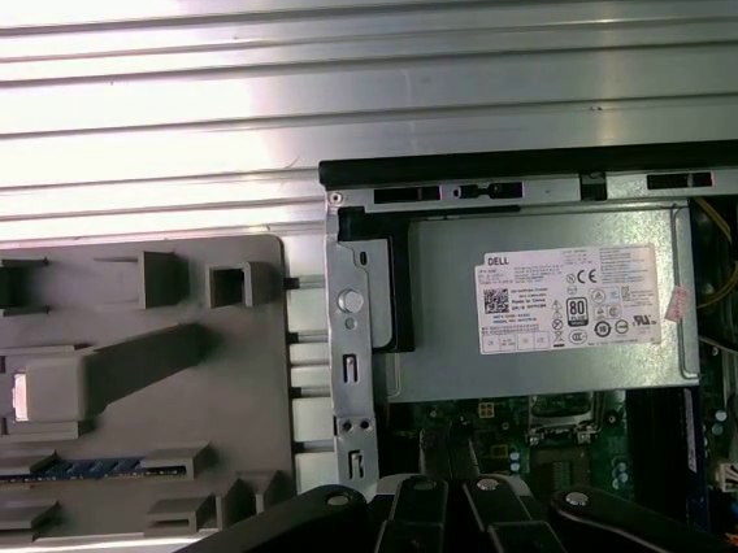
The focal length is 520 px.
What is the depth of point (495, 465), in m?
0.352
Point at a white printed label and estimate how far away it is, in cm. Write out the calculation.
Pixel: (567, 299)
Opposite edges: (478, 304), (656, 293)
Apparent size = √((656 - 478)² + (304 - 293)²) = 178 px
Physical size ≈ 7.6 cm
Depth = focal length × physical size / apparent size = 520 × 7.6 / 178 = 22.2 cm
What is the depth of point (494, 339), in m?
0.218
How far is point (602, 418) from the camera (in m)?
0.350
